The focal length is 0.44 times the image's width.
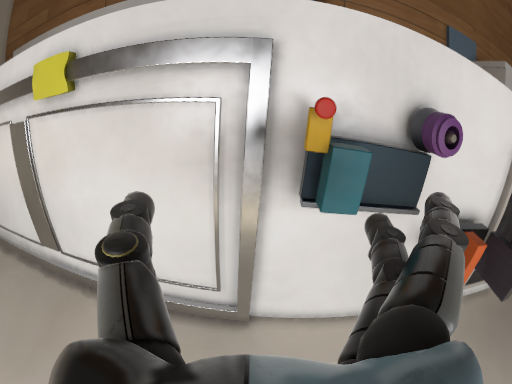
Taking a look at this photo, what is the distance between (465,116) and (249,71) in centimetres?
42.1

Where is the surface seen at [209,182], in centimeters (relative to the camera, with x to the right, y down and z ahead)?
(-7.7, -1.6, 36.7)

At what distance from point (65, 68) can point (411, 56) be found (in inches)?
23.68

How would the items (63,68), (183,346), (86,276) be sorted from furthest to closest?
1. (86,276)
2. (183,346)
3. (63,68)

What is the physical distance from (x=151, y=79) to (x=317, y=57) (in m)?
0.257

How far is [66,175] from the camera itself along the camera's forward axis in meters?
0.373

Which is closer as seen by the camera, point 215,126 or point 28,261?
point 215,126

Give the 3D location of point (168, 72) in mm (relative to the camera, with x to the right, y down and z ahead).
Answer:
(-135, -184, 295)

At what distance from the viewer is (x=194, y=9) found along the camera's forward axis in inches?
9.94

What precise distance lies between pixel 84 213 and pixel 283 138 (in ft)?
1.514

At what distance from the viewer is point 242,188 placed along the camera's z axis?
1.138ft

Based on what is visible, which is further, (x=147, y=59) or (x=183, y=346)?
(x=183, y=346)

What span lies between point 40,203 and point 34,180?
66 mm

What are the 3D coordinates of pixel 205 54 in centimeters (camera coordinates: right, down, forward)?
(-7.0, -19.1, 26.7)

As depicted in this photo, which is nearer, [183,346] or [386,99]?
[386,99]

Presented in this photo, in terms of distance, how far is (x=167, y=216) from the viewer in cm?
39.8

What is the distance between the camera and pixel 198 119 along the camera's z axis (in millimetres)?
325

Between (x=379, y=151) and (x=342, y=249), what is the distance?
210mm

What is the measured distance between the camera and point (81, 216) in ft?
1.359

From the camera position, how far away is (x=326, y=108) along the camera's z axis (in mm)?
234

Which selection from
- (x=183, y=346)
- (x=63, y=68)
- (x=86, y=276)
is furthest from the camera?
(x=86, y=276)

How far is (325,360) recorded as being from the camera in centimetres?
38.9

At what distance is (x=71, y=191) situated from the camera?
0.389 meters
